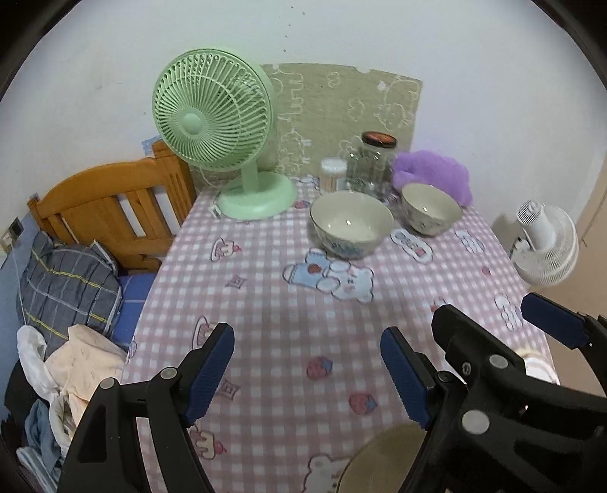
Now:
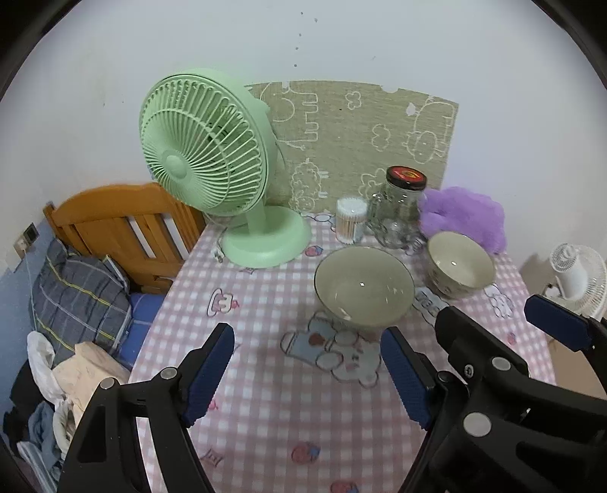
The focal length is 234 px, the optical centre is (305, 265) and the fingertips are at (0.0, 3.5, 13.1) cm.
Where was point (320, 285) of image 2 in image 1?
[316, 218]
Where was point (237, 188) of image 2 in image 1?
[245, 140]
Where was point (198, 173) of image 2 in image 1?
[213, 128]
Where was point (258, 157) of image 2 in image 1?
[264, 115]
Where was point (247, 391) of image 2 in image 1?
[257, 317]
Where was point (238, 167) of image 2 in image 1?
[248, 122]
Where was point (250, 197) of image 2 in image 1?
[254, 150]
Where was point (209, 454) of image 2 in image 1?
[225, 386]
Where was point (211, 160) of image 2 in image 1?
[227, 116]
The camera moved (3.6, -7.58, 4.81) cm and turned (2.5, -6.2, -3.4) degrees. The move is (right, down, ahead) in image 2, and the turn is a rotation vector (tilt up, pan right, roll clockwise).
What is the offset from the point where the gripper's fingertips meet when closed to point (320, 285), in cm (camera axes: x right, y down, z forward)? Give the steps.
In image 1: (316, 218)
Lens distortion: small
Without the rotation = (316, 218) rotated by (-2.5, 6.2, 3.4) degrees = (344, 230)
Parallax in y = 230 − 285 = -55 px
Pixels from centre = 230 − 265 = -35 px
Depth = (focal length × move down − pixels from centre × move ahead) ÷ parallax = (234 × (-7.58) − (-35) × 4.81) ÷ (-55) = (-1773.72 − (-168.35)) ÷ (-55) = -1605.37 ÷ (-55) = 29.2 cm
Right of the camera = (x − centre x) × depth ÷ focal length = (320 − 305) × 29.2 ÷ 234 = 1.9 cm
Down from the camera = (y − centre y) × depth ÷ focal length = (285 − 265) × 29.2 ÷ 234 = 2.5 cm
Offset = (right, down, depth) − fingertips = (1.9, 2.5, 29.2) − (0.0, 3.5, 13.1) = (1.9, -1.0, 16.1) cm
Between the fingers? no
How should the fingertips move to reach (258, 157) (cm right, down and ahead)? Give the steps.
In image 1: (264, 115)
Lens distortion: large, but it mostly cancels out here
Without the rotation = (264, 115) rotated by (-2.5, 6.2, 3.4) degrees = (299, 129)
Parallax in x = 299 − 258 = 41 px
Pixels from centre = 299 − 305 = -6 px
Depth = (focal length × move right − pixels from centre × move ahead) ÷ parallax = (234 × 3.6 − (-6) × 4.81) ÷ 41 = (842.4 − (-28.86)) ÷ 41 = 871.26 ÷ 41 = 21.3 cm
Right of the camera ≈ -4.8 cm
Down from the camera ≈ -10.8 cm
Offset = (right, down, depth) − fingertips = (-4.8, -10.8, 21.3) − (0.0, 3.5, 13.1) = (-4.8, -14.3, 8.2) cm
Between the fingers? no
